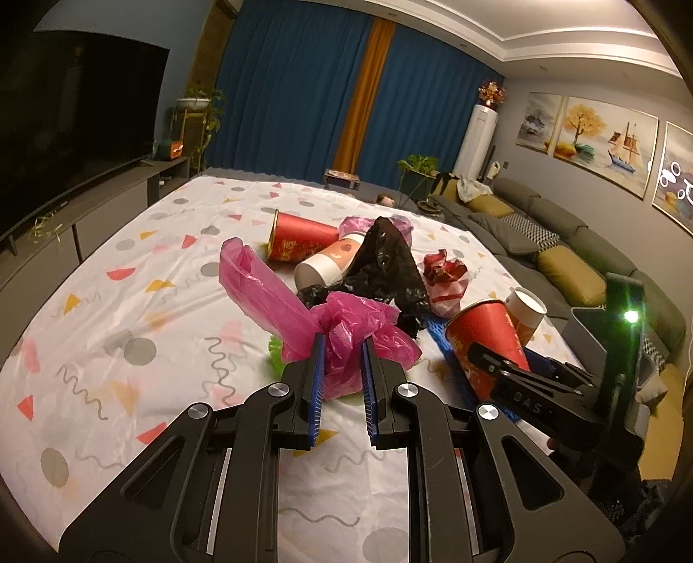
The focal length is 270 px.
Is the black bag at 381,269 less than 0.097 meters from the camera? nope
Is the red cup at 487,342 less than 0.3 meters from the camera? yep
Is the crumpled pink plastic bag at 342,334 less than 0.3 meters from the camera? yep
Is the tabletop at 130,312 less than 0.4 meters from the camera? yep
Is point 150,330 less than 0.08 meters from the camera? nope
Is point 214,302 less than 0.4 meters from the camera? yep
